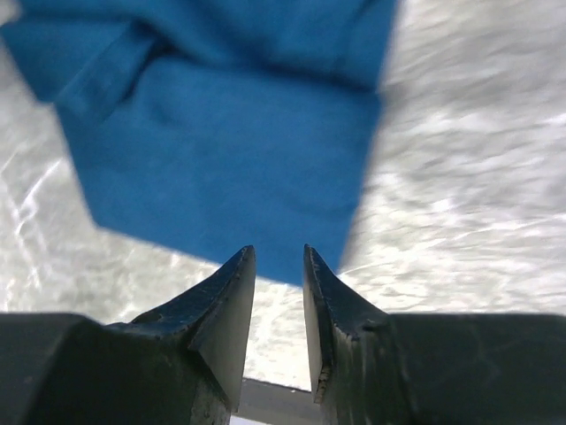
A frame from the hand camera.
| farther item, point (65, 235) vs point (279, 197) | point (65, 235) |
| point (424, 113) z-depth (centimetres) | 19.1 |
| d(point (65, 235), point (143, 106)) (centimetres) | 23.2 |
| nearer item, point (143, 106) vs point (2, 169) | point (143, 106) |
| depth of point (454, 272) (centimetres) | 25.5 |
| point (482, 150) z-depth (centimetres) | 19.6 |
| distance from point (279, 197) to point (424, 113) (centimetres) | 10.3 |
